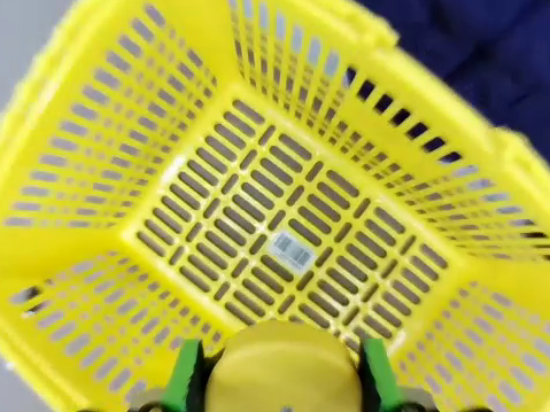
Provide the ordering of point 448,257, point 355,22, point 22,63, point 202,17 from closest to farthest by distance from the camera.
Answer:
point 355,22 < point 202,17 < point 448,257 < point 22,63

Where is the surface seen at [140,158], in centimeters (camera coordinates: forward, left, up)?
(32.3, 10.8, 3.9)

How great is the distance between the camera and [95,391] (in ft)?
0.688

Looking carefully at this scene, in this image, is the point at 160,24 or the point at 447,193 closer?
the point at 160,24

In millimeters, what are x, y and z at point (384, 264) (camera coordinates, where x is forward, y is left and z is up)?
(364, -98, -52)

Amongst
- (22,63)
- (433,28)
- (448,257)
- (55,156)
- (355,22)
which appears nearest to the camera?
(355,22)

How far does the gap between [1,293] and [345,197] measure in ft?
0.926

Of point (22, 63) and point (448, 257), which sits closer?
point (448, 257)

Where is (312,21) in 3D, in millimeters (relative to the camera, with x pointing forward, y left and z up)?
(194, -19, 92)

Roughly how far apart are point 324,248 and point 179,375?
26.5cm

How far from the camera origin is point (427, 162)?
0.245 meters

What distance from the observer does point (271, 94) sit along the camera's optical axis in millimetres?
342

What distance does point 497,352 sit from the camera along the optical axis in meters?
0.252

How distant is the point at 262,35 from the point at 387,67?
96 mm

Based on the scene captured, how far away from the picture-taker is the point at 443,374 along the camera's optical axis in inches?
11.21

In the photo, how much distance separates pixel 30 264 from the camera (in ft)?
0.839

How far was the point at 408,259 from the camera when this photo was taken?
36.3cm

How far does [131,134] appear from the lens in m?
0.291

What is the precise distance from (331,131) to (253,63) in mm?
80

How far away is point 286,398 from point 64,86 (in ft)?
0.636

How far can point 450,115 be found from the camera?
18.5 cm

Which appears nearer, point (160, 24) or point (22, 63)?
point (160, 24)

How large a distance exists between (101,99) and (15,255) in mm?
120
